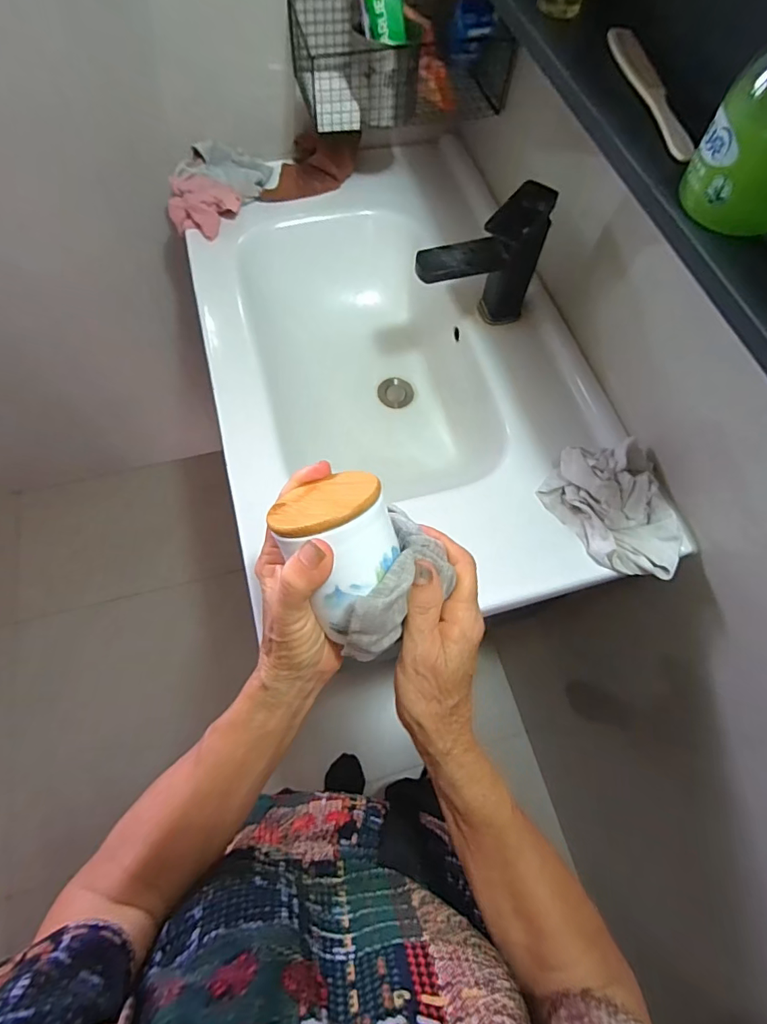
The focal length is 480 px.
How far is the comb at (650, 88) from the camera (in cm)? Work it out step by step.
Edge pixels: (611, 27), (690, 159)
Real span ≈ 12.2 cm
Apparent span = √((690 − 611)² + (159 − 27)²) = 154 px
Depth = focal length × real span / apparent span = 480 × 12.2 / 154 = 38.0 cm
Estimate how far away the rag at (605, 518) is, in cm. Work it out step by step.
Edge pixels: (565, 448), (677, 570)
Real span ≈ 18.3 cm
Apparent span = √((677 − 565)² + (570 − 448)²) = 166 px
Depth = focal length × real span / apparent span = 480 × 18.3 / 166 = 52.9 cm
